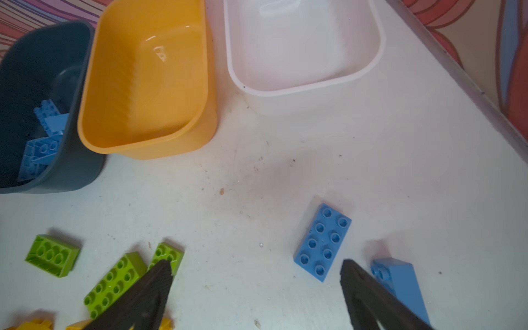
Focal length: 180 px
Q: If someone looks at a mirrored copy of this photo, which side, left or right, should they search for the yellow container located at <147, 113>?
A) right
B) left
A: A
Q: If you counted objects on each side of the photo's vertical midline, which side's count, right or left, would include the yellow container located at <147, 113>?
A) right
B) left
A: B
